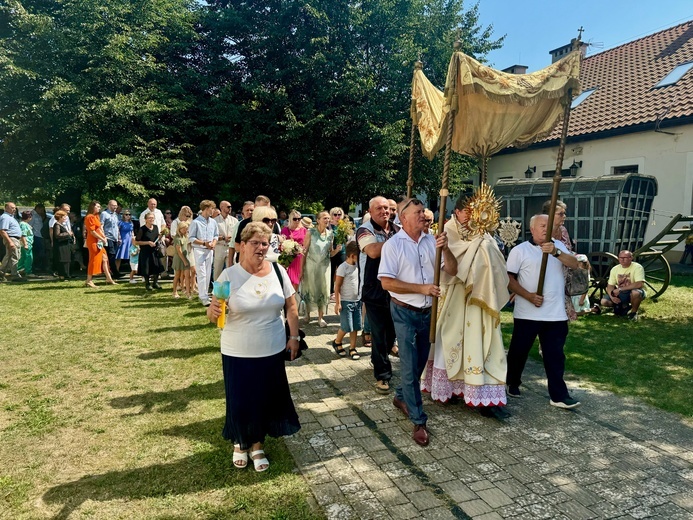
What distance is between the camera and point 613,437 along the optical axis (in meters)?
4.19

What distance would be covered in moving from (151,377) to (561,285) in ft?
15.1

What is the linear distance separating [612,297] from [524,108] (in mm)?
5300

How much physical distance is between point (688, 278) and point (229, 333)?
14181 mm

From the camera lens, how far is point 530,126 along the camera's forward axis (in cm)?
586

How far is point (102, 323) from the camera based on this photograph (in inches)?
318

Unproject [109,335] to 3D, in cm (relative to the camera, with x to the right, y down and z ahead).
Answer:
(-363, 116, 737)

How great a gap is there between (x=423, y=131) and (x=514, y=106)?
1.34m

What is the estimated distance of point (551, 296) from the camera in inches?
184

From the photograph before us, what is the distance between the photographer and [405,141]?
1914cm

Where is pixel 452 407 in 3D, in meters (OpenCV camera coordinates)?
(1.06, 1.48, 4.82)

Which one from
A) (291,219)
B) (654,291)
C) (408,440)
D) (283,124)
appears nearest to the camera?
(408,440)

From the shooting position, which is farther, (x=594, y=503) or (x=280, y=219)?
(x=280, y=219)

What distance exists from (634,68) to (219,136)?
17237 millimetres

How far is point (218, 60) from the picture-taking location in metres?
18.8

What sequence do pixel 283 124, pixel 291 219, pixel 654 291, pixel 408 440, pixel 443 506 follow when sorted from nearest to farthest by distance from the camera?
pixel 443 506, pixel 408 440, pixel 291 219, pixel 654 291, pixel 283 124

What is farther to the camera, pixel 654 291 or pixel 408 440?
pixel 654 291

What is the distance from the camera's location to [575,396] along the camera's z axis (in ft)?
17.0

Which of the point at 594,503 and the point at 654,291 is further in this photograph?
the point at 654,291

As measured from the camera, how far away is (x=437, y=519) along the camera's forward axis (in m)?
3.03

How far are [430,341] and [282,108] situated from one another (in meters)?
15.1

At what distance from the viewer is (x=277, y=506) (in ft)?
10.3

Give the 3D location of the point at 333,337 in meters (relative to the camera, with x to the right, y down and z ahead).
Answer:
(-0.20, 1.20, 7.43)
